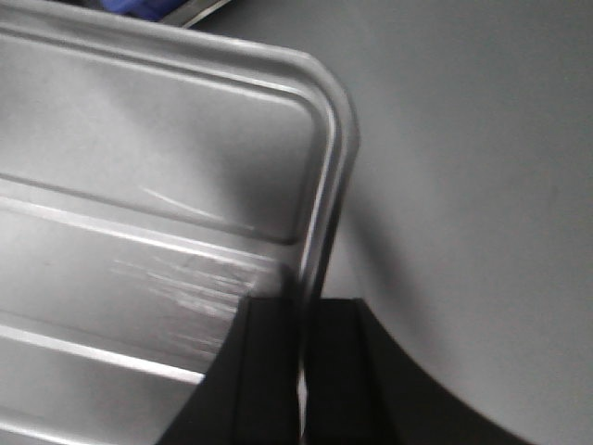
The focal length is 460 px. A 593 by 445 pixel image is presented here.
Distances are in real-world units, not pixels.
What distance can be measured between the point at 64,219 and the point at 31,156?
0.063 ft

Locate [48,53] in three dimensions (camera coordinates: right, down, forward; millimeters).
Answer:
(-64, -40, 120)

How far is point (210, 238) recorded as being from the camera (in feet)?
0.428

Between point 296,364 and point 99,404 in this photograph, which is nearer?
point 296,364

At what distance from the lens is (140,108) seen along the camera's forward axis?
0.119 m

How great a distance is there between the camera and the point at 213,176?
0.121 meters

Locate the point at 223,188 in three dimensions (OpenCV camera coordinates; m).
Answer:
(-0.019, -0.005, 0.121)

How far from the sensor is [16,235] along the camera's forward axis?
0.430 ft

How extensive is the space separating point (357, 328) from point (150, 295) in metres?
0.067

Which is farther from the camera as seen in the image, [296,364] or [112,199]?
[112,199]

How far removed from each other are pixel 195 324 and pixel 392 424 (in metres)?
0.085

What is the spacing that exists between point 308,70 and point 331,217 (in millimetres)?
38

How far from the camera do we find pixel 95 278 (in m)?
0.133

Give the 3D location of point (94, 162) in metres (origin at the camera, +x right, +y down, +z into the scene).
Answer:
(-0.056, -0.012, 0.127)

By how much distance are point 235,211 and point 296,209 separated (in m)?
0.017

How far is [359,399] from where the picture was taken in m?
0.077

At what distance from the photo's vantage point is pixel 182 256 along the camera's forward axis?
13.2 centimetres

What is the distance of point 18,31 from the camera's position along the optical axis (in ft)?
0.393

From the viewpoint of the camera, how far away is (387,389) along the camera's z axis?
7.3 centimetres

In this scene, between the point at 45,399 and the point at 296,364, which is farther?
the point at 45,399

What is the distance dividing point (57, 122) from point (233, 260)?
2.37 inches
